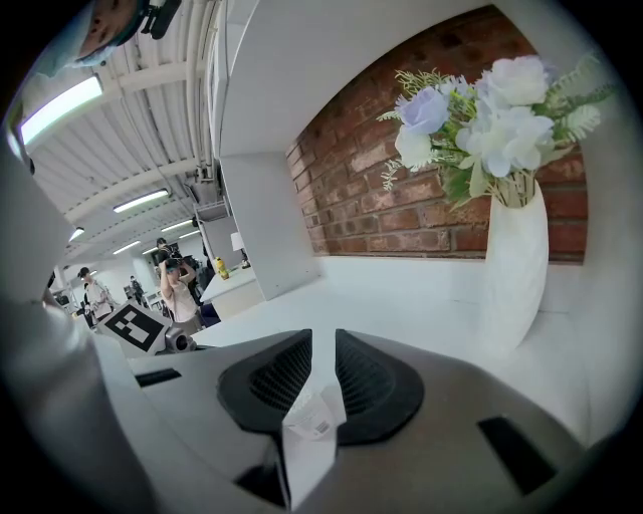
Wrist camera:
Question: Determine whether the spot at (437, 267) or the spot at (411, 177) is closer to the camera.
Answer: spot at (437, 267)

Question: For the log: distance between the spot at (411, 177) and the spot at (227, 254)? (in inches)
Answer: 101.9

Question: the spot at (367, 315) further from lens than the spot at (213, 239)
Yes or no?
Answer: No.

Question: What's the camera depth reading for the spot at (227, 254)? (in inches)
Answer: 86.9

Question: what is distance of the spot at (324, 173) to the camera
(in inches)
Answer: 19.7

Question: In this picture, how far from the camera is the spot at (282, 241)? (in inches)
Answer: 20.7

Question: Distance, the spot at (282, 241) to the spot at (367, 315)? (in inches)
Answer: 14.7

Question: how far away is the spot at (437, 267) from the spot at (213, 239)
(in inches)
Answer: 106.0

